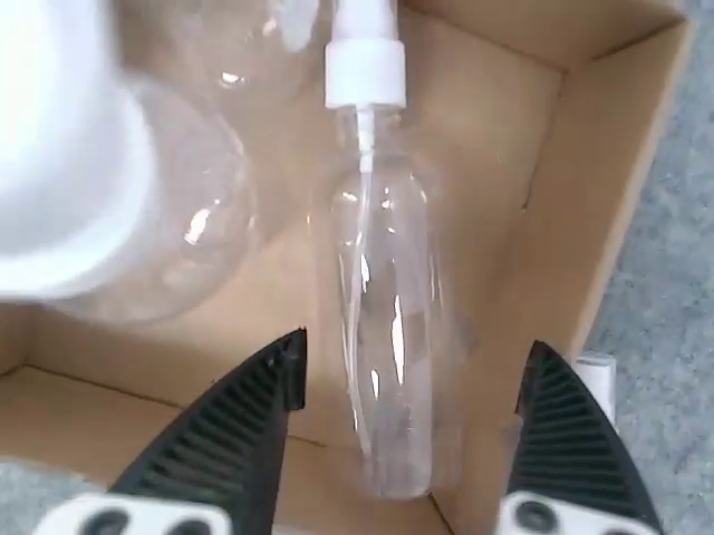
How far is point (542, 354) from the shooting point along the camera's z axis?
4.79 inches

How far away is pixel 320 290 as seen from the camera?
195mm

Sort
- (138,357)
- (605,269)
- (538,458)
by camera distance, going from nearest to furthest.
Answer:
(538,458) → (605,269) → (138,357)

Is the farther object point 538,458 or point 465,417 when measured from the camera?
point 465,417

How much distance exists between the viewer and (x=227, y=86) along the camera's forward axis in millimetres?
188

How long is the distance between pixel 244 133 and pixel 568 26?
0.12 meters

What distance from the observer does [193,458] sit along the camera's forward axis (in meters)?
0.09

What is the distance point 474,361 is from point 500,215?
5.9cm

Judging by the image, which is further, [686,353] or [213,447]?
[686,353]

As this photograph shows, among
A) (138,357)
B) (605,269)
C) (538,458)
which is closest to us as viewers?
(538,458)

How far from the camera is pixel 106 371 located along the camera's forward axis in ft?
0.65

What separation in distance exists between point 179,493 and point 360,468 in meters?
0.12

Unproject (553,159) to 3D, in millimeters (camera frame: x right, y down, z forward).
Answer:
(69, -40, 186)

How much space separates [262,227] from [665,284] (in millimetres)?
164

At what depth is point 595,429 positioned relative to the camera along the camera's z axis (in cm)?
9.5

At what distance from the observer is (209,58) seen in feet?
0.61

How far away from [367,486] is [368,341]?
0.06 m

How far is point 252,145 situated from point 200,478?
137 mm

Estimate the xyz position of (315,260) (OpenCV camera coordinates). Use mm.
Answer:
(-20, -3, 198)

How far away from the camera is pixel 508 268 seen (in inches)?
7.77

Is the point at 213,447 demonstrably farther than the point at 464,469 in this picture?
No

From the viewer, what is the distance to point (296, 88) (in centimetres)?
18.9

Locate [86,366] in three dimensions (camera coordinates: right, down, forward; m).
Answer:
(-0.109, 0.038, 0.196)
